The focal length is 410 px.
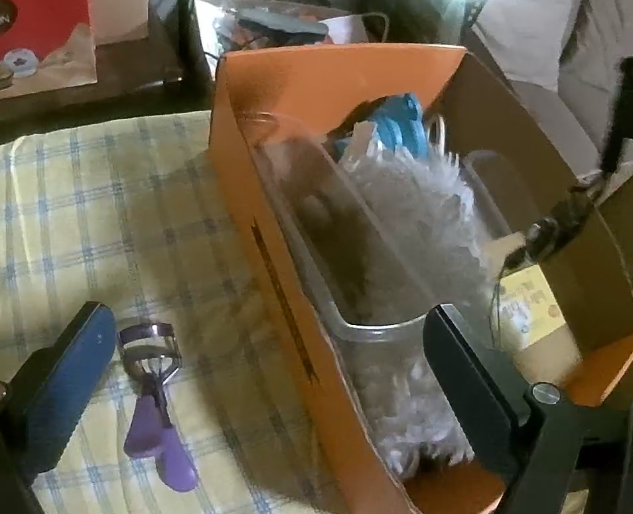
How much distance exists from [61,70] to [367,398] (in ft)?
1.870

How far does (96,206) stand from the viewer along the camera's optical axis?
0.254 m

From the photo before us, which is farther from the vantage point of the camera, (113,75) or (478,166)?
(113,75)

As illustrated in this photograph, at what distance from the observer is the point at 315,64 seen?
10.39 inches

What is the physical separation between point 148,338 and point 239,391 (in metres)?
0.062

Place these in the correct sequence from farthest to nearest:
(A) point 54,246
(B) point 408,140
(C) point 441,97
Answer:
1. (C) point 441,97
2. (B) point 408,140
3. (A) point 54,246

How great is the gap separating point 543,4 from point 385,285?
0.999 meters

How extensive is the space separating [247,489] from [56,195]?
0.232 m

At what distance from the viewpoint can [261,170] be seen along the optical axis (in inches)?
7.74

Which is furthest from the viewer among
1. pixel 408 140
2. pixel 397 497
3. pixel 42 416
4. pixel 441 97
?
pixel 441 97

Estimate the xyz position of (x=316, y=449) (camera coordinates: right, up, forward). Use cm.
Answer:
(0.3, -11.8, 23.1)

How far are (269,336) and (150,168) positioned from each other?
0.149 m

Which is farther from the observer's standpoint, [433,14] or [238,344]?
[433,14]

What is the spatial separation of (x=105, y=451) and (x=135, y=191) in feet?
0.582

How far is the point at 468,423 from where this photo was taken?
0.283 ft

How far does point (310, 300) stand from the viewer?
0.569 feet

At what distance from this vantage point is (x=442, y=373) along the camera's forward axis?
3.99 inches

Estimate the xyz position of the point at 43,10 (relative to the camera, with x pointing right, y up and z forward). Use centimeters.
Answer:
(-33.7, 29.8, 35.9)

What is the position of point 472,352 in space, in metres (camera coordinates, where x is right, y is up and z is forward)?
(0.036, -0.023, 0.089)

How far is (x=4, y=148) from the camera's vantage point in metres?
0.243

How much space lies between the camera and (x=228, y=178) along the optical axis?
0.850 ft

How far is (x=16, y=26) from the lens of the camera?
0.355m

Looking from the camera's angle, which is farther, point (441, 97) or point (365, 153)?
point (441, 97)
